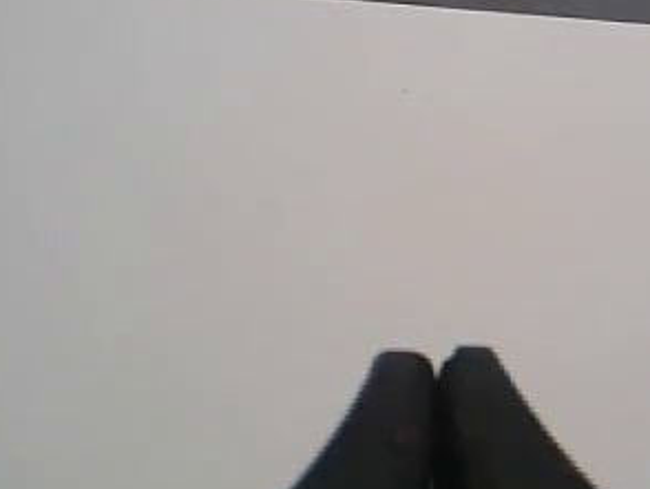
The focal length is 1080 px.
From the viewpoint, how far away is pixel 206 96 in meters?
0.565

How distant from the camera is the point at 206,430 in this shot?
37.5cm

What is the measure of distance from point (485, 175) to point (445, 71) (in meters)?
0.106

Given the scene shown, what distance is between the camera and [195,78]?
1.905ft

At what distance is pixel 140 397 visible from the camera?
389 mm

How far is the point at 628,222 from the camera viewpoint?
1.540 ft

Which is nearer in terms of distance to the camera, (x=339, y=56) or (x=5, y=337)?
(x=5, y=337)

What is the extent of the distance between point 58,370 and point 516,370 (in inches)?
6.42

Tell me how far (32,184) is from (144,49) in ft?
0.461

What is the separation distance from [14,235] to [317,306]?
0.135m

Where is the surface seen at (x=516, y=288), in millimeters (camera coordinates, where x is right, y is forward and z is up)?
(77, 434, -18)

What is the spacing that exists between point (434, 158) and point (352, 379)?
0.515 feet

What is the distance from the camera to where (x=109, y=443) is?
14.62 inches

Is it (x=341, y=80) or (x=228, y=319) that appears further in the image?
(x=341, y=80)

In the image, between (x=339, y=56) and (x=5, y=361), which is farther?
(x=339, y=56)

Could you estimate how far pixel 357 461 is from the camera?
10.0 cm

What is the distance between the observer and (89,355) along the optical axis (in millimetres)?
407

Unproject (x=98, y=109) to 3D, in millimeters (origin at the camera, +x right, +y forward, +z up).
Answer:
(-112, 555, 68)

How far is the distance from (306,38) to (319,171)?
5.62 inches

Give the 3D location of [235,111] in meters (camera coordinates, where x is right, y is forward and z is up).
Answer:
(-0.045, 0.552, 0.067)

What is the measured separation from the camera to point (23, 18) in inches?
25.31
